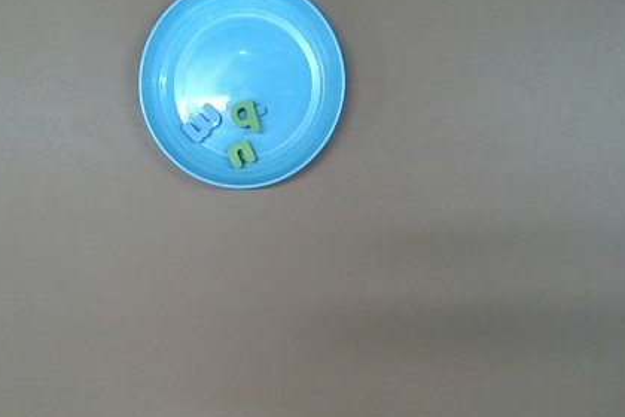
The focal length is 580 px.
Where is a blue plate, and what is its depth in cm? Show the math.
Pixel: (241, 64)
Endpoints: (140, 82), (344, 82)
Size in pixels = 344 - 140 = 204 px
Physical size ≈ 19.8 cm
Depth = focal length × physical size / size in pixels = 580 × 19.8 / 204 = 56.3 cm
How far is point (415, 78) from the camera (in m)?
0.568
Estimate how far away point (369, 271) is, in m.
0.599
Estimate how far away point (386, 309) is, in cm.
60.5
